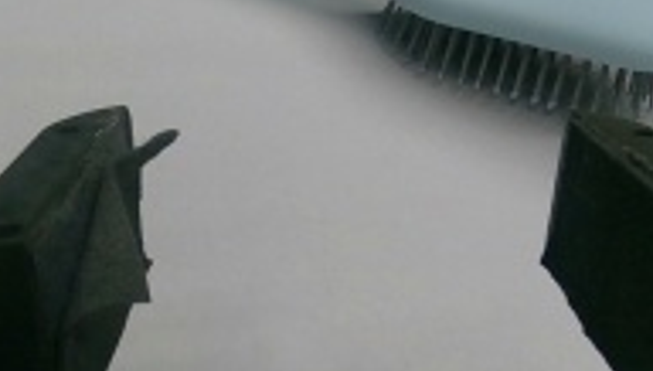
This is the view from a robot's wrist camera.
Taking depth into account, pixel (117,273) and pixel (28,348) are 2.0 cm apart.
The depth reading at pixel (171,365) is 15.7 cm.
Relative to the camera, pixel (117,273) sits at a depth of 9.6 cm.
